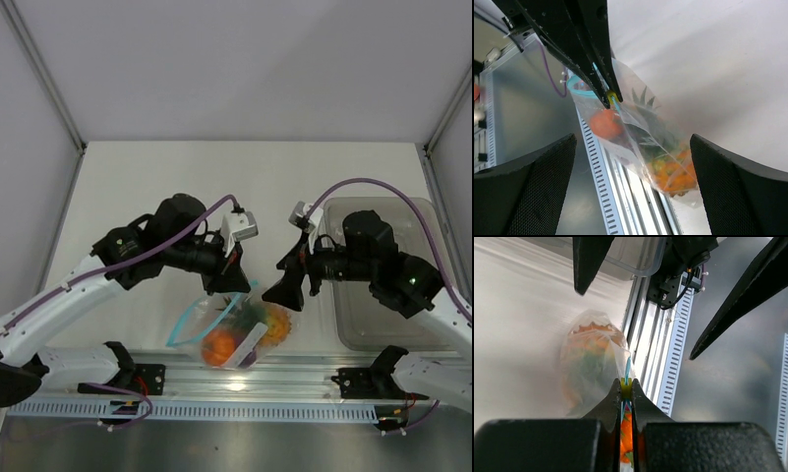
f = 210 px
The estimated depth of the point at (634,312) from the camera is 45.1 centimeters.
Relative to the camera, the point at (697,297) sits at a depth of 51.6 centimeters.
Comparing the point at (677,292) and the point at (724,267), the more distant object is the point at (724,267).
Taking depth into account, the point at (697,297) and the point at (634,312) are 17.8 centimeters apart.
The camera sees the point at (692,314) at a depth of 50.3 centimeters.
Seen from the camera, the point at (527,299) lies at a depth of 37.5 centimeters.
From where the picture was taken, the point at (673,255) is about 43.3 centimeters away.
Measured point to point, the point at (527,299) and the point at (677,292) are 32.0 centimeters apart.
